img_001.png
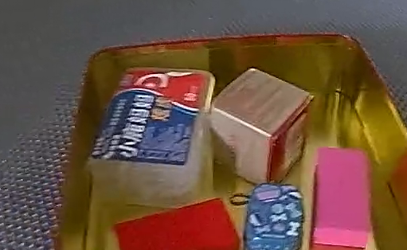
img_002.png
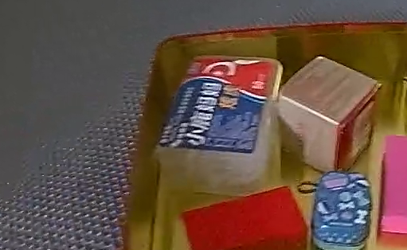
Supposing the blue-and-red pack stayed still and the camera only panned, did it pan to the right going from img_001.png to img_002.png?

No.

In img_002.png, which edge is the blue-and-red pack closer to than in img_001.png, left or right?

Right.

